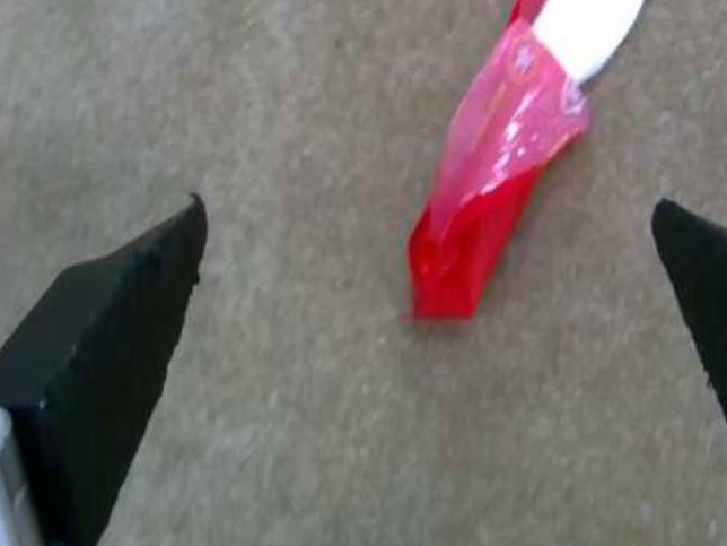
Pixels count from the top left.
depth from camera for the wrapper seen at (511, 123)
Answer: 265 mm
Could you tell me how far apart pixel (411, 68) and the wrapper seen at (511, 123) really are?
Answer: 93 mm
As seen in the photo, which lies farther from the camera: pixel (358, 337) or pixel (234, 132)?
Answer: pixel (234, 132)
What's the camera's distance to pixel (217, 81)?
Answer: 394 mm
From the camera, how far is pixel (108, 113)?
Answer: 431 mm
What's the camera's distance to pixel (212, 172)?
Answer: 383 mm
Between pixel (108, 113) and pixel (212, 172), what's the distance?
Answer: 114 mm
